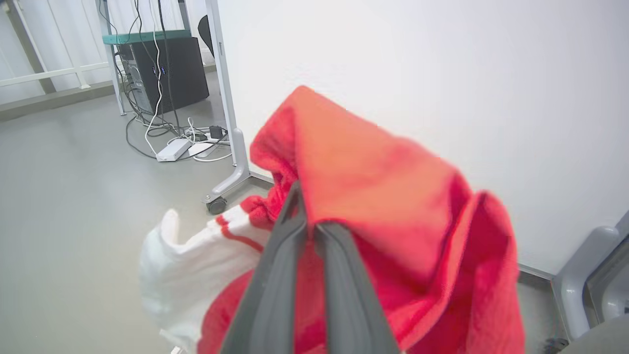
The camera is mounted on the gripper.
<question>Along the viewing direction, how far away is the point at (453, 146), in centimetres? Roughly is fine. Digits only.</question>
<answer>52</answer>
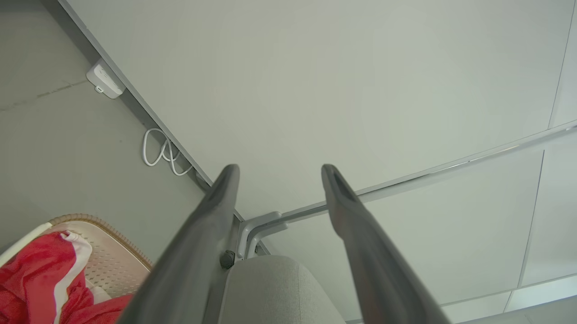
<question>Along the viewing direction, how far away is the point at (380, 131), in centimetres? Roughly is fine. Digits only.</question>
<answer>73</answer>
